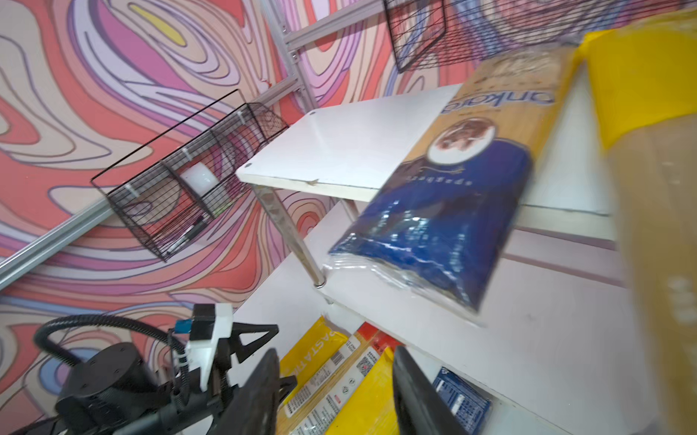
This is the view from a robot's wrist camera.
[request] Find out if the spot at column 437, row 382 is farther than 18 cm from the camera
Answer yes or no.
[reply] yes
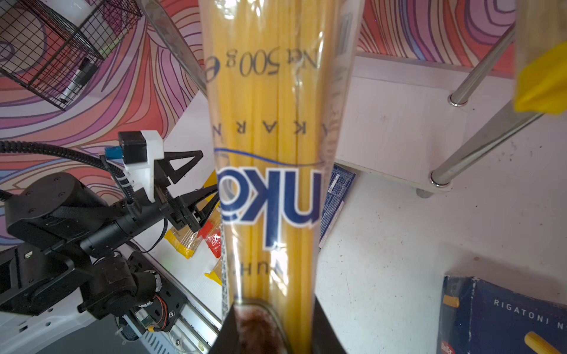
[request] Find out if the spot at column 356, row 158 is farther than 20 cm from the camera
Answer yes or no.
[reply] yes
